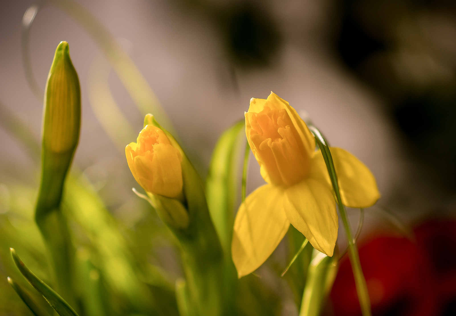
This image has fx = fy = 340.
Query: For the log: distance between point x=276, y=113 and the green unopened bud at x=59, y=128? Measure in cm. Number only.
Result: 7.0
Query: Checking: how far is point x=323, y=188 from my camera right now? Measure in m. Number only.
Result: 0.095
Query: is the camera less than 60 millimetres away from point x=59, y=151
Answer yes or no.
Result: no
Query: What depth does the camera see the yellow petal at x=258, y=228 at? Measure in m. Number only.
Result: 0.096
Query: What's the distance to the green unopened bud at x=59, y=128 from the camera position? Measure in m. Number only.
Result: 0.109
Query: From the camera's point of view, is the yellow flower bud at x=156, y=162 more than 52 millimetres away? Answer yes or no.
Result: yes
